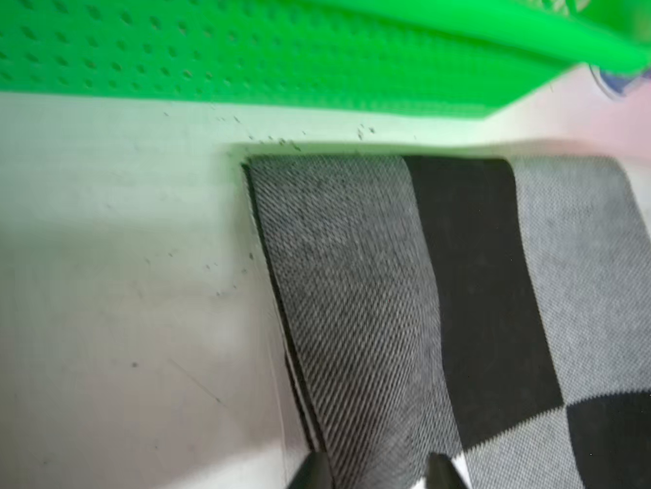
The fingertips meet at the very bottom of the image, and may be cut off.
the scarf located at (472, 302) separation from fingertips: 103 mm.
remaining stroke from the gripper tips to the basket located at (260, 53): 83 mm.
the basket located at (260, 53) side-to-side offset relative to the gripper: Left: 43 mm.
Wrist-cam up/down from the tool axis toward the basket located at (260, 53): Up.
